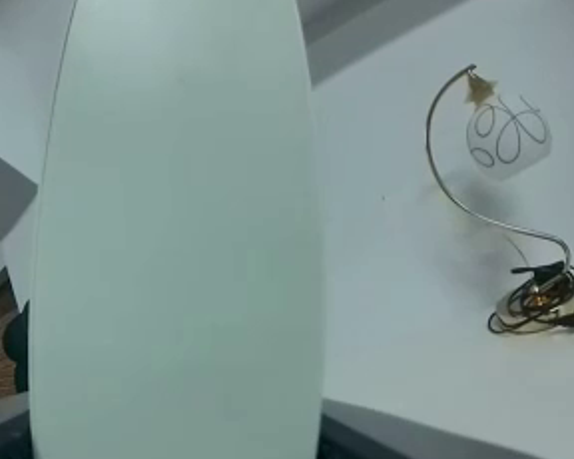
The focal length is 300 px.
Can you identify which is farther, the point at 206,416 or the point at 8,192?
the point at 8,192

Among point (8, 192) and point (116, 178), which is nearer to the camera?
point (116, 178)

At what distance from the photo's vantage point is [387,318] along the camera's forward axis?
25.57 inches

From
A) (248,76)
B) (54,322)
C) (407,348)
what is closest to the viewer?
(54,322)

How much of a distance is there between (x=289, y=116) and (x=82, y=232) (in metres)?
0.061

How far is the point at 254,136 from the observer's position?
0.076 m

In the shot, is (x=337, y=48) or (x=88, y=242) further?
(x=337, y=48)

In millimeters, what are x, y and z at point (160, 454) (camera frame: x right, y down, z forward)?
(-26, 54, 56)

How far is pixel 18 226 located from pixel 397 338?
116.3 cm

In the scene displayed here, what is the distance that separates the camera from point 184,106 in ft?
0.232

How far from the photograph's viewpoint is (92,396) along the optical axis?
0.173 feet

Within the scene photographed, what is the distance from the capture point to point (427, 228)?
628 mm

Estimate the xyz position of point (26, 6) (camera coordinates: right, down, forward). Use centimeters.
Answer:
(-96.2, -95.8, 75.9)

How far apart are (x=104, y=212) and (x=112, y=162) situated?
0.041ft

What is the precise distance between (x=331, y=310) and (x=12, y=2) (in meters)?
1.754

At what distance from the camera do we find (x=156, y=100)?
0.224 ft

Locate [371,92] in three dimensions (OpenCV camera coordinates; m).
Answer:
(0.192, -0.288, 0.646)

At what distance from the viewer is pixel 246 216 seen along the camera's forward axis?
0.235 ft

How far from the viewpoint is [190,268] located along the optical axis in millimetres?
65

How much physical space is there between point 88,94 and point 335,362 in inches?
28.30

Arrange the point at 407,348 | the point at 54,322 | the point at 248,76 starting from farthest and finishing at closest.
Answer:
the point at 407,348 → the point at 248,76 → the point at 54,322

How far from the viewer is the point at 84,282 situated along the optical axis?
56 mm

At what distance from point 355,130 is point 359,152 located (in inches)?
1.89
